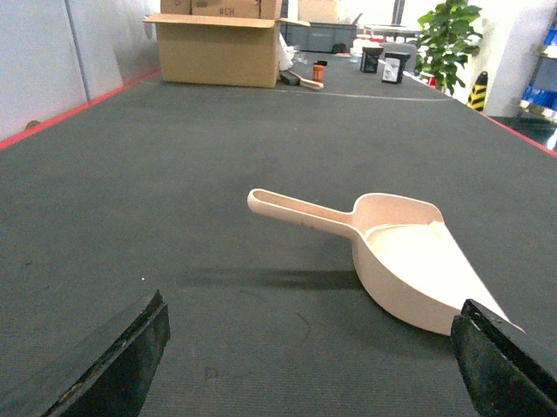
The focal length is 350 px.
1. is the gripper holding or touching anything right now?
no, the gripper isn't holding anything.
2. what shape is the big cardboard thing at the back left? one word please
rectangular
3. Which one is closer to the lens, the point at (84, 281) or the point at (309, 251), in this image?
the point at (84, 281)
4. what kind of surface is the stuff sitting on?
it's all on a flat, dark grey surface.
